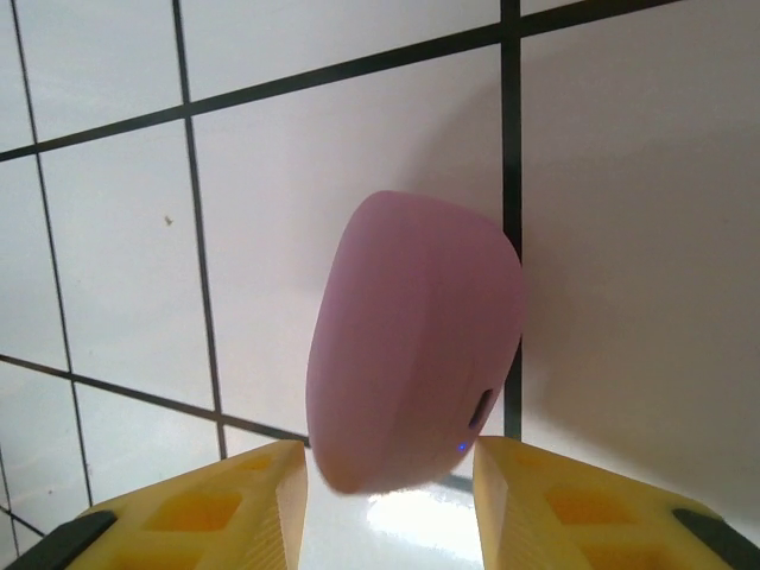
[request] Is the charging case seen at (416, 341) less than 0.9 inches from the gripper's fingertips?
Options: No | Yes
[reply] No
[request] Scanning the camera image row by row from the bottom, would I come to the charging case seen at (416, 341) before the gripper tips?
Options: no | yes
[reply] no
